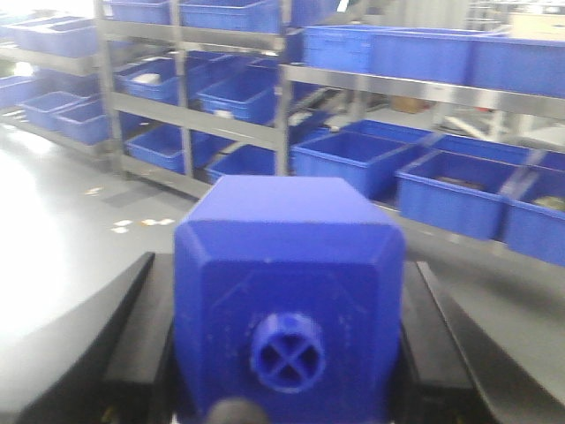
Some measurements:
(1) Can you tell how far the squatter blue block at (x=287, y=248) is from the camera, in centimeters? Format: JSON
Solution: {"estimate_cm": 8.0}
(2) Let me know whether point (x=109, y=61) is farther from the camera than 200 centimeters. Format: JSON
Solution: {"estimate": true}
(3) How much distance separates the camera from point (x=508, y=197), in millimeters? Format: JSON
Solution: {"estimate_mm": 1429}
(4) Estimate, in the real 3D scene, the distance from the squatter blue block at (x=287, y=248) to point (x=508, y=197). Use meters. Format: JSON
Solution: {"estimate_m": 1.552}
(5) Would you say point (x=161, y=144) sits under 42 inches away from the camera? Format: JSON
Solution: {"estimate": false}
